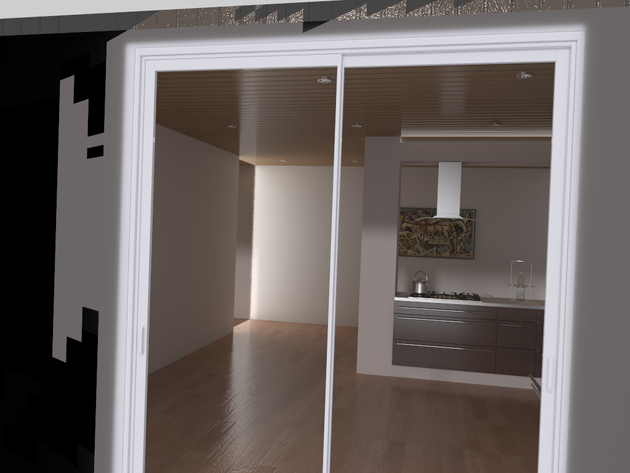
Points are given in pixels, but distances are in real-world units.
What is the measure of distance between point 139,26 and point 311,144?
4030 mm

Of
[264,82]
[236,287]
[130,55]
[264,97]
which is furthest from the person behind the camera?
[236,287]

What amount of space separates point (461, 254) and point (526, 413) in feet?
13.2

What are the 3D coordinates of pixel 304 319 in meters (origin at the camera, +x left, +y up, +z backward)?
(0.19, -1.43, -9.40)

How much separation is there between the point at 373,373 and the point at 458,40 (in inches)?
171

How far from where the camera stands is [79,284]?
3.10m

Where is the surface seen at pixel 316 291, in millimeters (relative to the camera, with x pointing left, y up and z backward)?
(-26, -933, -9345)

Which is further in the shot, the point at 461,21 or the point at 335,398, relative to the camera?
the point at 335,398

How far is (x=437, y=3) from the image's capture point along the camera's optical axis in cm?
267

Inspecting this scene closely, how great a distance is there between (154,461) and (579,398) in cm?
275

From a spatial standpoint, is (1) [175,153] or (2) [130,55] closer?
(2) [130,55]

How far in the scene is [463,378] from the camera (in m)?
5.99

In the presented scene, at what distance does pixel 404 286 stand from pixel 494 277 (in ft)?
4.69

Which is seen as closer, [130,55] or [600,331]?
[600,331]

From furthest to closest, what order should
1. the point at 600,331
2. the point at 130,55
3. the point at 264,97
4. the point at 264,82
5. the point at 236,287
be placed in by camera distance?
the point at 236,287
the point at 264,97
the point at 264,82
the point at 130,55
the point at 600,331

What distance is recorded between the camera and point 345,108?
4.78m

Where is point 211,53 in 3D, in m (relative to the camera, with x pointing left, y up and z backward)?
(0.56, 0.98, -2.94)

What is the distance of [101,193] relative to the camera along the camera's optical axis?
3.07 m

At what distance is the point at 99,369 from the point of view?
10.1 ft

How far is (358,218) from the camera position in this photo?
30.1 ft

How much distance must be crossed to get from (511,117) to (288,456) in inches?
136

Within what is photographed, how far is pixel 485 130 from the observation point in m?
5.60

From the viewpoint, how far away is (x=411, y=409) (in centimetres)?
505
